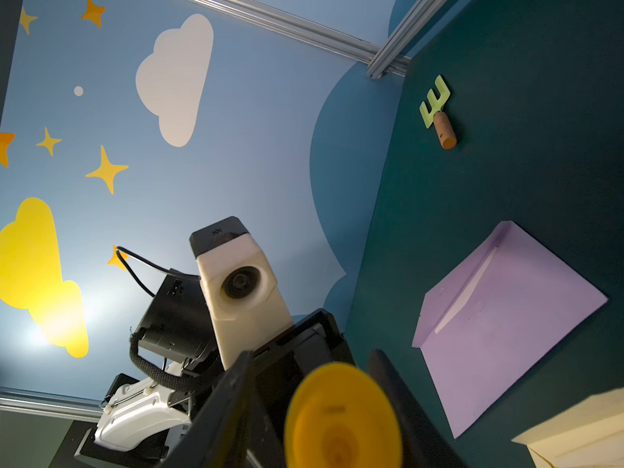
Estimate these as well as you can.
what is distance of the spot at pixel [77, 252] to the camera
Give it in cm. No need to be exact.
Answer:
About 61 centimeters
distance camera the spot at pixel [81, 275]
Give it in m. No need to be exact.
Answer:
About 0.62 meters
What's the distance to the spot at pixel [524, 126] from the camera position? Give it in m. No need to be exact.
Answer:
About 0.31 meters
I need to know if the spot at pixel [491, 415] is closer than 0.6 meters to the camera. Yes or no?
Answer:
Yes
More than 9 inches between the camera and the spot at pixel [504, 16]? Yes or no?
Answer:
Yes
